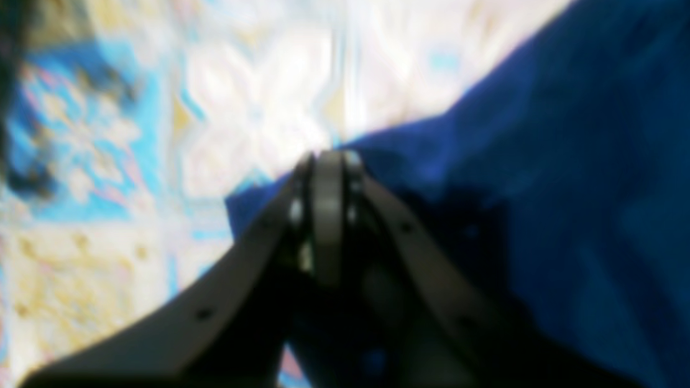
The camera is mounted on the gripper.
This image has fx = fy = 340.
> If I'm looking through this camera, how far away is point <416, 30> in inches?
4.8
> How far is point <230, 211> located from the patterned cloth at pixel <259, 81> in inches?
2.1
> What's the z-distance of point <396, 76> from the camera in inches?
4.9
